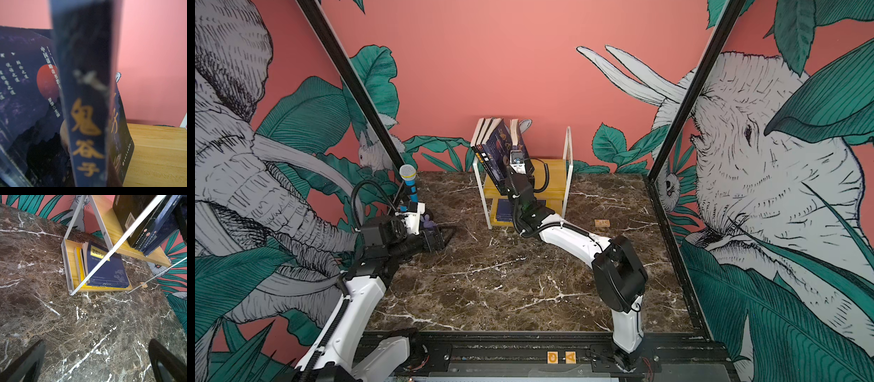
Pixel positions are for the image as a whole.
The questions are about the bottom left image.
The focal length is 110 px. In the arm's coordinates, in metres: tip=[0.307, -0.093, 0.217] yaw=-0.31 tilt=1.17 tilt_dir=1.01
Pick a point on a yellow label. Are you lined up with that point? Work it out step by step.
Yellow label: at (97, 252)
Going straight down, the gripper lands at: (47, 359)
Offset right in the picture: about 0.072 m
Offset up in the picture: about 0.280 m
Picture right, in the arm's axes = (cos(yaw), sin(yaw)) = (cos(-0.31), sin(-0.31)) = (0.952, -0.305)
Picture up, in the arm's axes = (-sin(yaw), cos(yaw)) = (0.305, 0.952)
Move = offset right * picture right + offset up * picture up = 0.072 * (0.952, -0.305) + 0.280 * (0.305, 0.952) = (0.154, 0.245) m
Goal = tip + move = (0.307, -0.093) + (0.154, 0.245) = (0.461, 0.152) m
Distance to move = sqrt(0.154^2 + 0.245^2) = 0.289 m
Lined up (within 0.02 m)? 0.289 >= 0.02, so no
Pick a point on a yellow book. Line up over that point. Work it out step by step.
Yellow book: at (81, 270)
Going straight down, the gripper lands at: (47, 359)
Offset right in the picture: about 0.036 m
Offset up in the picture: about 0.224 m
Picture right, in the arm's axes = (cos(yaw), sin(yaw)) = (cos(-0.31), sin(-0.31)) = (0.952, -0.305)
Picture up, in the arm's axes = (-sin(yaw), cos(yaw)) = (0.305, 0.952)
Move = offset right * picture right + offset up * picture up = 0.036 * (0.952, -0.305) + 0.224 * (0.305, 0.952) = (0.103, 0.202) m
Goal = tip + move = (0.307, -0.093) + (0.103, 0.202) = (0.410, 0.109) m
Distance to move = sqrt(0.103^2 + 0.202^2) = 0.227 m
Lined up before moving (within 0.02 m)? 0.227 >= 0.02, so no
